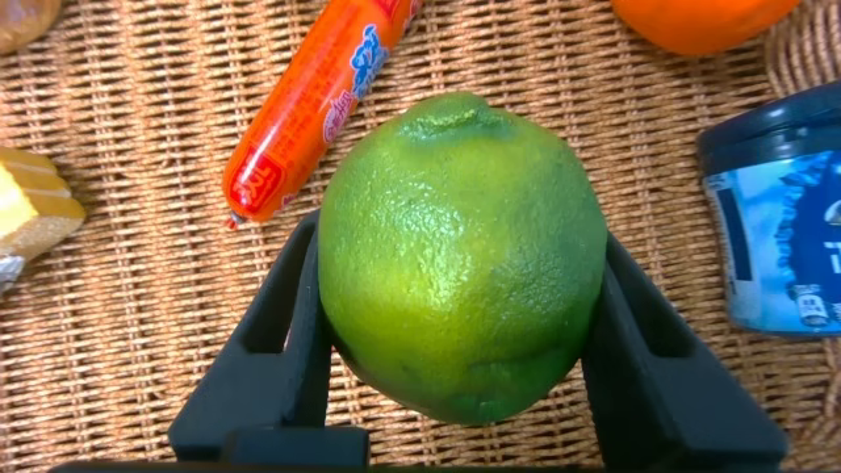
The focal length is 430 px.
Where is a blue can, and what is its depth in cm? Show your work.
Location: (775, 209)
Endpoints: (769, 104), (769, 333)
Apparent size = 333 − 104 = 229 px
Physical size ≈ 8.1 cm
Distance = focal length × physical size / apparent size = 430 × 8.1 / 229 = 15.2 cm
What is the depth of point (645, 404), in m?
0.078
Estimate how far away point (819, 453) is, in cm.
18.3
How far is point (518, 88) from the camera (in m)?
0.187
